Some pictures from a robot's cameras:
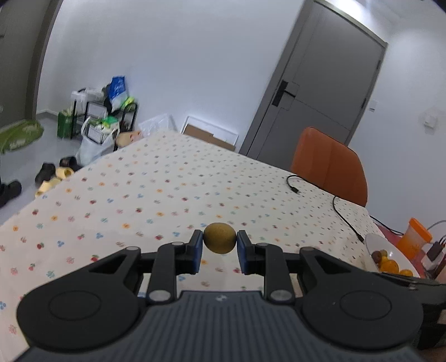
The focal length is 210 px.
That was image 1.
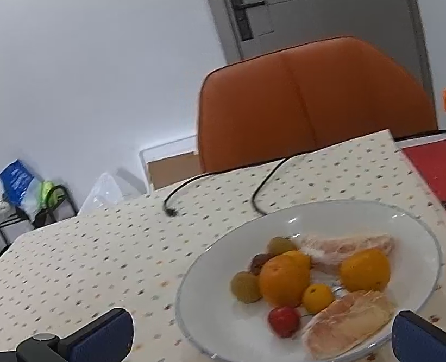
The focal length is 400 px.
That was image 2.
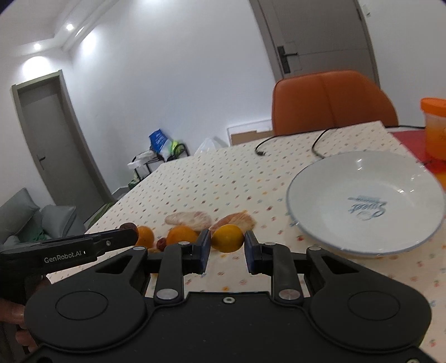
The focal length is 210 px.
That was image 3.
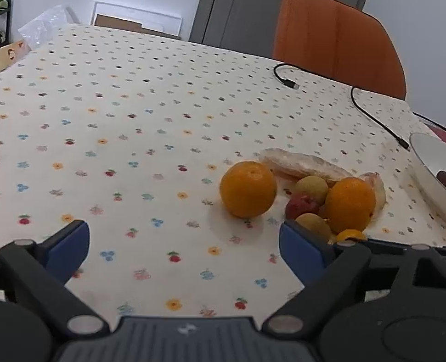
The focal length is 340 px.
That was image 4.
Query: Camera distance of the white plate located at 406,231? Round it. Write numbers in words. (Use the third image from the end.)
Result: Thirty-one centimetres
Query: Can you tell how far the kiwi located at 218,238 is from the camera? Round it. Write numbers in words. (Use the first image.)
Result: Fourteen centimetres
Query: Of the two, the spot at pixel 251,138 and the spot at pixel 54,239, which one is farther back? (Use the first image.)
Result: The spot at pixel 251,138
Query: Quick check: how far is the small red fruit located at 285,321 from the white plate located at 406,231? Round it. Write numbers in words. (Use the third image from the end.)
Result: Thirteen centimetres
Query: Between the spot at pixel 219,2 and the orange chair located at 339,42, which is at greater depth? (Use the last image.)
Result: The spot at pixel 219,2
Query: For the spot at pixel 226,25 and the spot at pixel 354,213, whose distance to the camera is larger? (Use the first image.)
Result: The spot at pixel 226,25
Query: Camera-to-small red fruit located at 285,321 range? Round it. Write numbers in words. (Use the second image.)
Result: Twenty-seven centimetres
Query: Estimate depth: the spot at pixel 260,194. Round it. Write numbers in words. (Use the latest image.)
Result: Twenty-two centimetres
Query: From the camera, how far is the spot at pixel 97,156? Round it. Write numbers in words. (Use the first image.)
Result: One hundred forty-one centimetres
